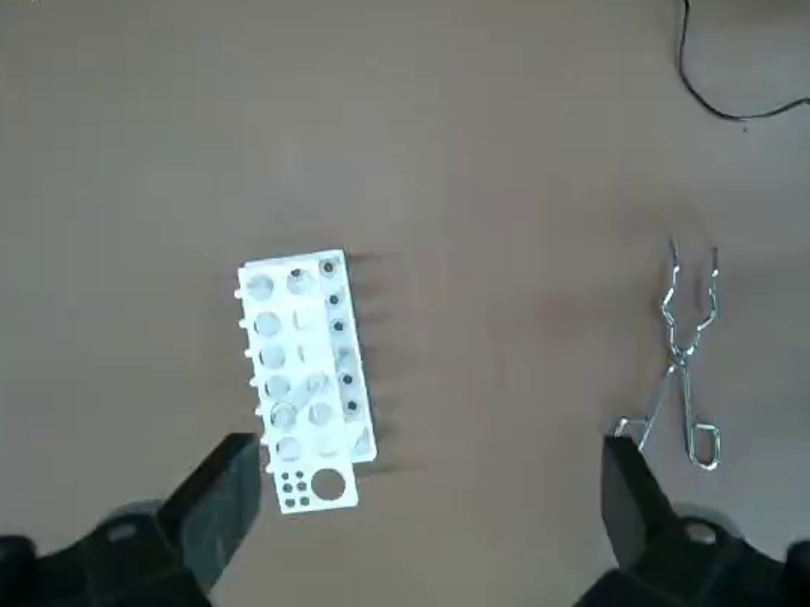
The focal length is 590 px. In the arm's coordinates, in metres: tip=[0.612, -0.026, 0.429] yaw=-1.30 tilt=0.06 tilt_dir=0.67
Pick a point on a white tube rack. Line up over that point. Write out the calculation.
White tube rack: pixel (302, 373)
Where the gripper would land: (475, 275)
Gap right in the picture ≈ -0.147 m
Gap up in the picture ≈ -0.077 m
Picture right, in the arm's axes = (cos(yaw), sin(yaw)) = (cos(-1.30), sin(-1.30)) = (0.267, -0.964)
Picture up, in the arm's axes = (-sin(yaw), cos(yaw)) = (0.964, 0.267)
Move = gap right × picture right + gap up × picture up = -0.147 × (0.267, -0.964) + (-0.077) × (0.964, 0.267) = (-0.113, 0.121) m
New position = tip + move = (0.612, -0.026) + (-0.113, 0.121) = (0.499, 0.095) m
Distance to move = √((-0.113)² + 0.121²) = 0.166 m
Lined up before the move (within 0.02 m)? 0.166 ≥ 0.02, so no
